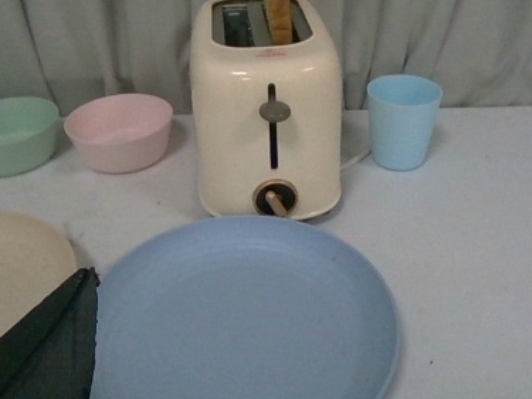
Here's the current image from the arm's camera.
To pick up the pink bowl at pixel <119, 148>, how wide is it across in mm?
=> Roughly 111 millimetres.
